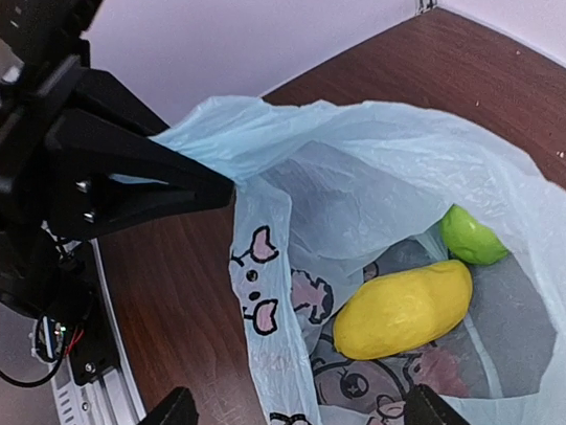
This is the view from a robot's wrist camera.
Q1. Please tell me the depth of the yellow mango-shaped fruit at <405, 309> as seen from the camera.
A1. 23.5 cm.

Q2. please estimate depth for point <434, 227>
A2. 29.1 cm.

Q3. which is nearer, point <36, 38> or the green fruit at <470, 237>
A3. Point <36, 38>.

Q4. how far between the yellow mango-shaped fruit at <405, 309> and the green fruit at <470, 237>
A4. 7.5 cm.

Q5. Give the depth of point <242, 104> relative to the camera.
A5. 13.8 cm.

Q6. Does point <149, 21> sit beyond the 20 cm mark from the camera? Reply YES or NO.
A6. YES.

